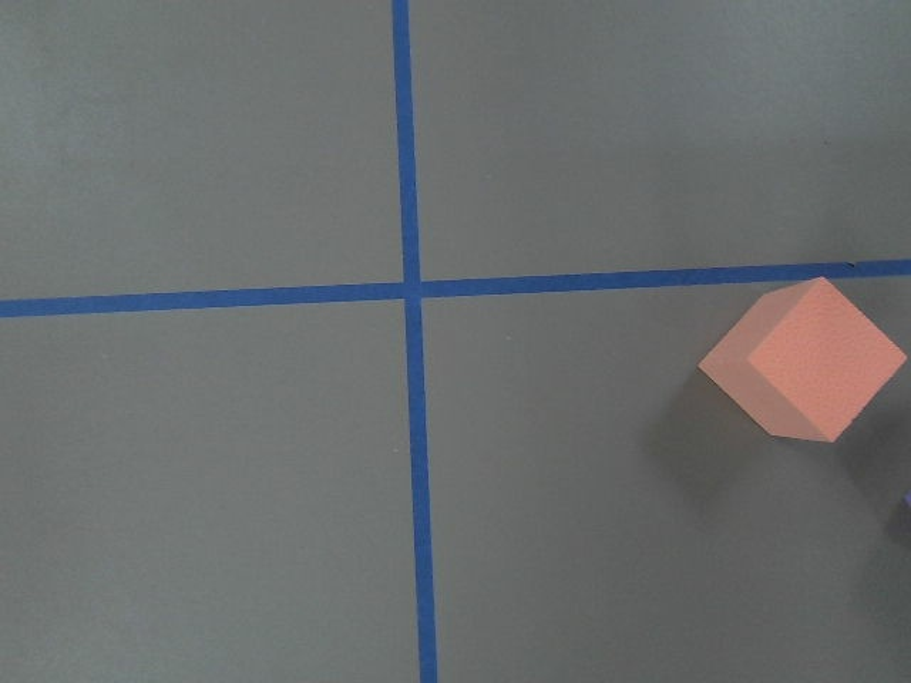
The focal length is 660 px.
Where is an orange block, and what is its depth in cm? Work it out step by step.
Location: (804, 359)
Edges: (748, 310), (859, 413)
Size in pixels = √((859 − 748)² + (413 − 310)²) = 151 px
Physical size ≈ 8.2 cm
Distance = focal length × physical size ÷ size in pixels = 660 × 8.2 ÷ 151 = 35.8 cm
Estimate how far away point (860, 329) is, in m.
0.33
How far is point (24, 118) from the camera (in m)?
0.39
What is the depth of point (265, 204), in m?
0.39
